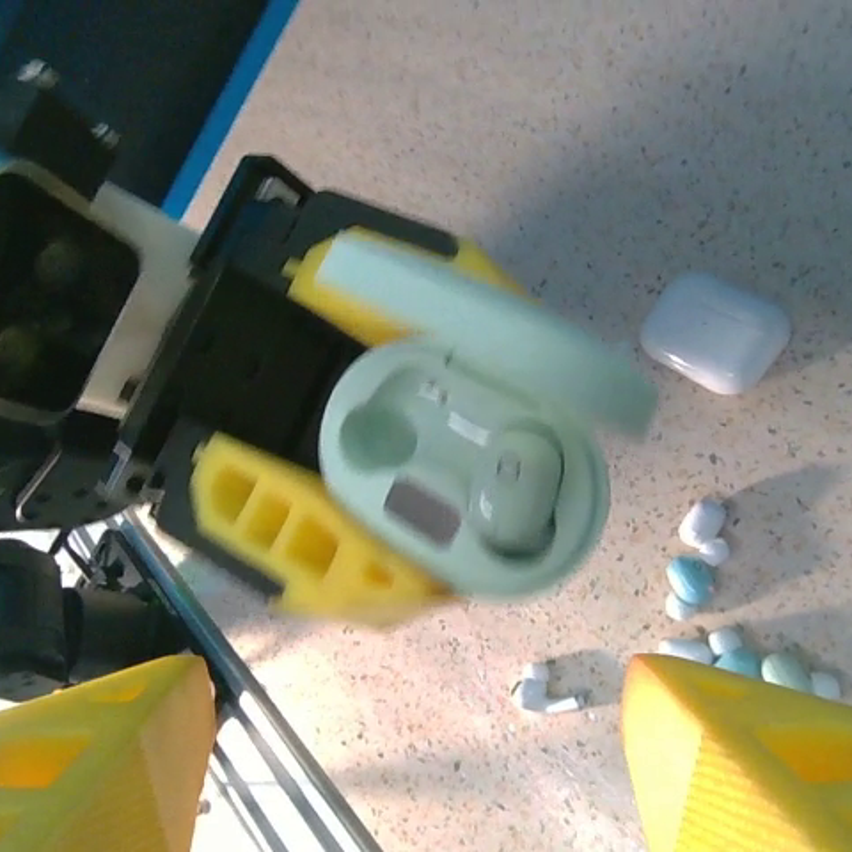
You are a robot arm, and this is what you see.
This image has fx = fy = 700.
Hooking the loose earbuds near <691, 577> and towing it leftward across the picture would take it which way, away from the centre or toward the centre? Toward the centre.
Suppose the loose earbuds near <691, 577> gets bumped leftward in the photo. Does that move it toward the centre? Yes.
